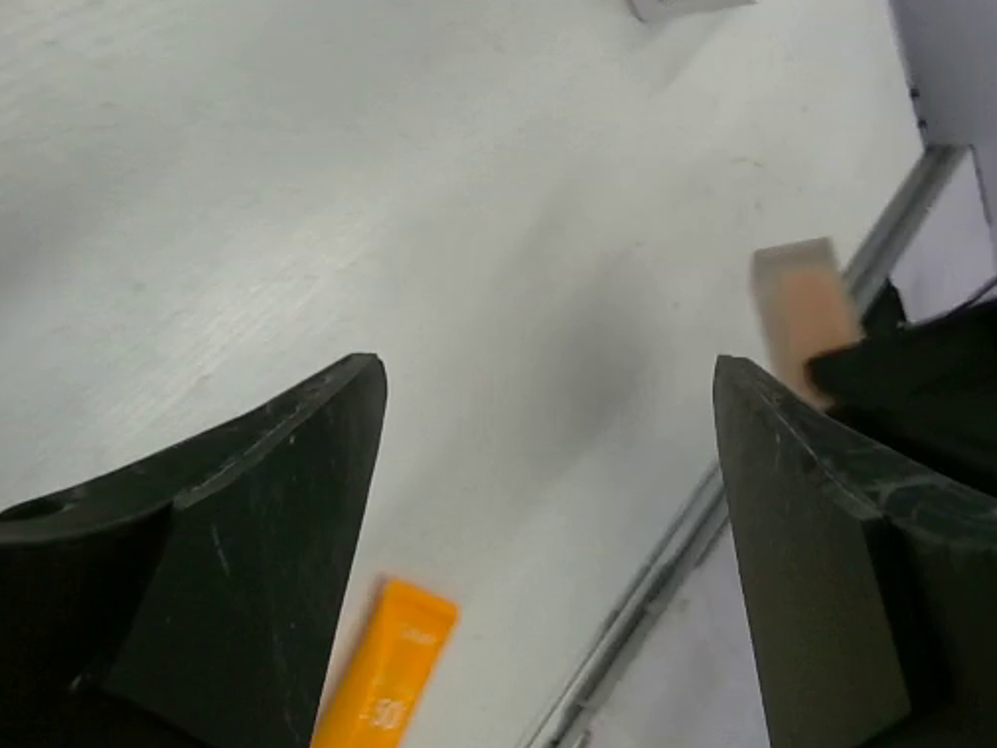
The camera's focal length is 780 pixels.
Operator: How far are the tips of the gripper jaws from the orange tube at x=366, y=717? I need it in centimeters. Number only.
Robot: 23.4
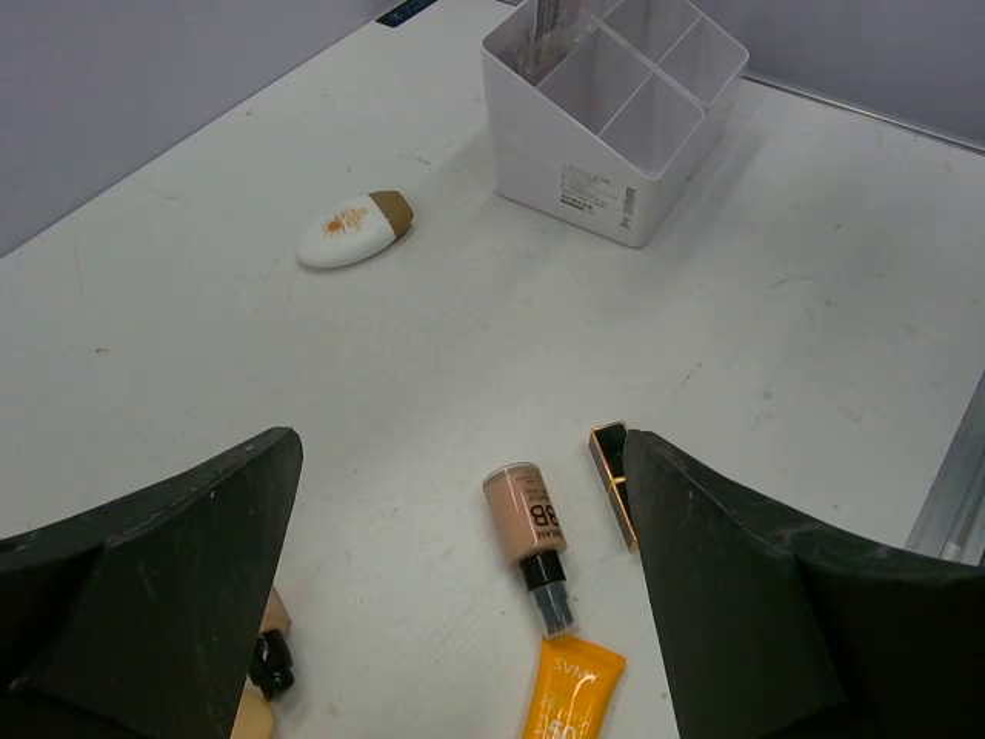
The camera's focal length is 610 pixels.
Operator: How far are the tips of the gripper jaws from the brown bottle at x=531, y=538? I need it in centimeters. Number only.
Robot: 19.8
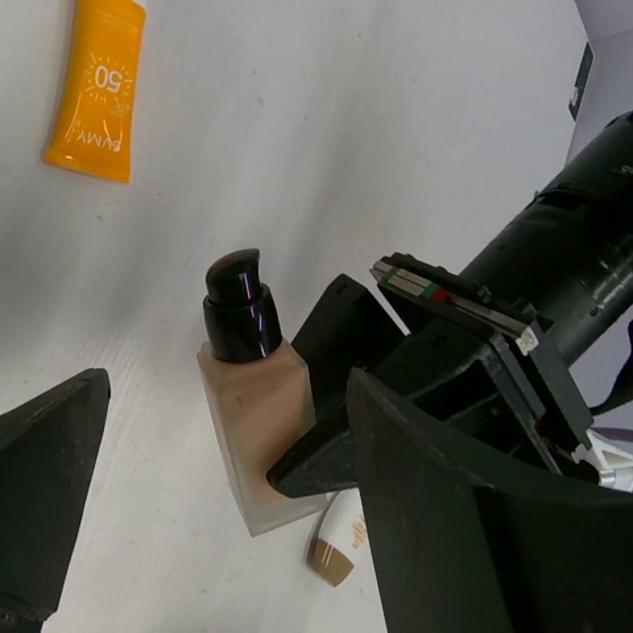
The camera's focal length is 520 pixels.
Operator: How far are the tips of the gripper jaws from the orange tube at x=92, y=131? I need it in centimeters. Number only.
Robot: 17.7
